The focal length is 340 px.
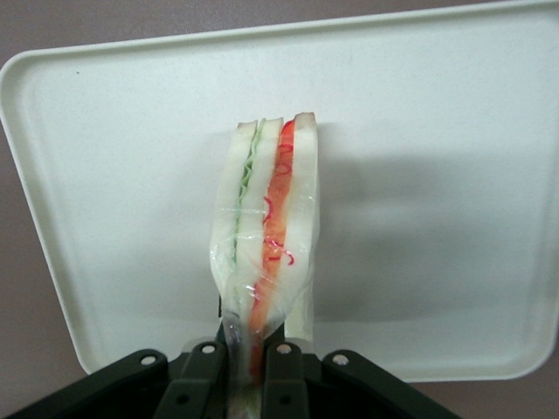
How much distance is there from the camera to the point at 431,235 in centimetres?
24.2

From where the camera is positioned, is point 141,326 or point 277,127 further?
point 141,326

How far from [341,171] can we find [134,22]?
163 mm

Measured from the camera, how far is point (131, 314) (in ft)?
0.910

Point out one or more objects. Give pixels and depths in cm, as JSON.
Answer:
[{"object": "cream tray", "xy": [437, 157], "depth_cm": 22.5}, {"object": "sandwich", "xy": [269, 236], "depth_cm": 14.4}]

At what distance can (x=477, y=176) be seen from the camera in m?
0.227

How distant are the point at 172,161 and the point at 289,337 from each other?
154 millimetres

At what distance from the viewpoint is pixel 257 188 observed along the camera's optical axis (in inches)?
6.22

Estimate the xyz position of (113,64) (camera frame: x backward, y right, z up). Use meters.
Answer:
(-0.219, -0.110, 0.097)

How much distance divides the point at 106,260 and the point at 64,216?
45 millimetres

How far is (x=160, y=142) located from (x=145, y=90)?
3.5cm

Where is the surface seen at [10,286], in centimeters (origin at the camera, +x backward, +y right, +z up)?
(-27.7, -22.3, -6.0)

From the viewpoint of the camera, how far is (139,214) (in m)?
0.250

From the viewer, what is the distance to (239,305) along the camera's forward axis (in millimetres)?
131

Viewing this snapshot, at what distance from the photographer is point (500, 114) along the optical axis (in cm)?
21.5

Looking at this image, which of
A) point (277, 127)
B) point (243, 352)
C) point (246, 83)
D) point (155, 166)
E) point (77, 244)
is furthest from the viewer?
point (77, 244)

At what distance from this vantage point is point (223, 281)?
13.8 cm

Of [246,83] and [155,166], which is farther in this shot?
[155,166]
